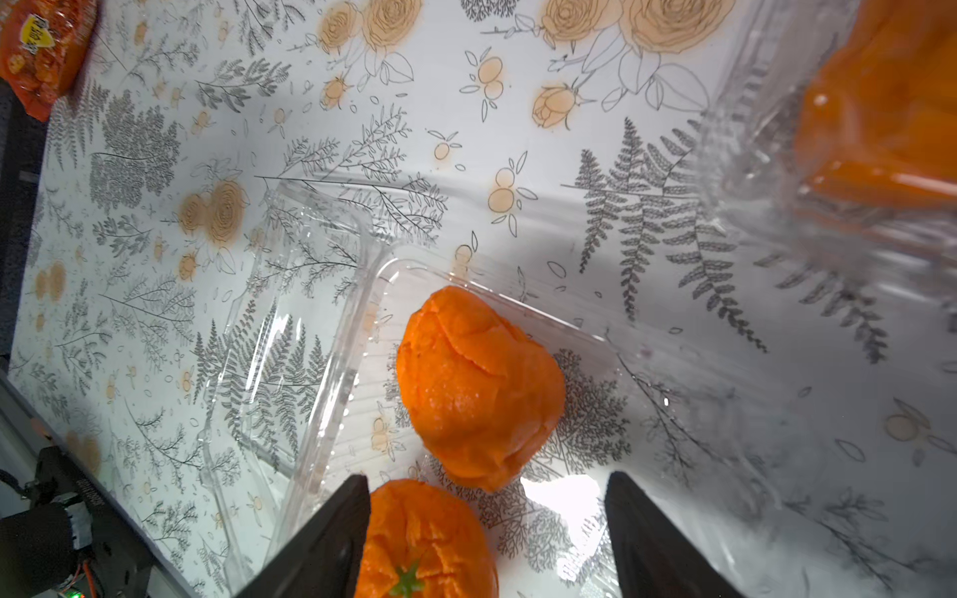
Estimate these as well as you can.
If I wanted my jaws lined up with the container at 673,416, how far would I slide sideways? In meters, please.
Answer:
right: 0.071
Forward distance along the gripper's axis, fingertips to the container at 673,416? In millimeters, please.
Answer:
33
